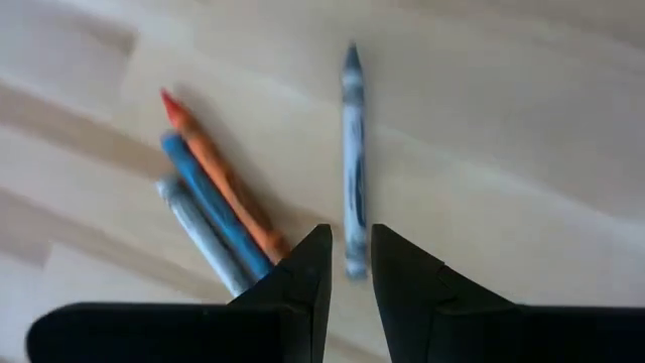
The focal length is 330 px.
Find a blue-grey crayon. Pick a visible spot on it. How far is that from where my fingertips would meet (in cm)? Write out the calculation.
Where the fingertips would meet: at (355, 241), depth ≈ 11.0 cm
Blue-grey crayon: at (352, 151), depth ≈ 13.1 cm
Ahead = object depth − fingertip depth = 13.1 − 11.0 = 2.1 cm
Right of the fingertips ≈ 0.1 cm
Down from the fingertips ≈ -3.2 cm
Total distance = √(ahead² + right² + down²) = √(2.1² + 0.1² + (-3.2)²) = 3.8 cm
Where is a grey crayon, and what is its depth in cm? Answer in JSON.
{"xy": [200, 232], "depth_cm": 13.2}
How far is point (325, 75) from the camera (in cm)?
13.3
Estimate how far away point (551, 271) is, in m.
0.127
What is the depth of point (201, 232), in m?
0.132
